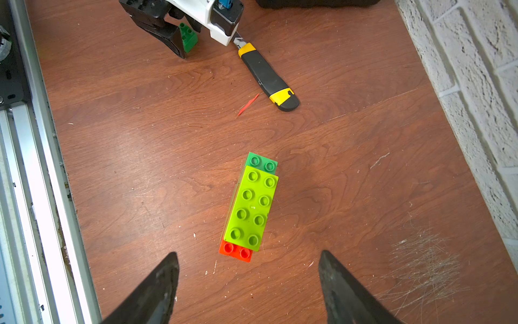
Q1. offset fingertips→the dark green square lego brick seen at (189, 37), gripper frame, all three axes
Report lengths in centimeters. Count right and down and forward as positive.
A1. -10.7, -12.2, +30.1

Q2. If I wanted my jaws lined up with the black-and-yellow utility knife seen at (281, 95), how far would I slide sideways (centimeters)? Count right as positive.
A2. +5.3

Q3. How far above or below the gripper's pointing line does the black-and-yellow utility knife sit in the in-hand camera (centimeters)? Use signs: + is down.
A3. -3.8

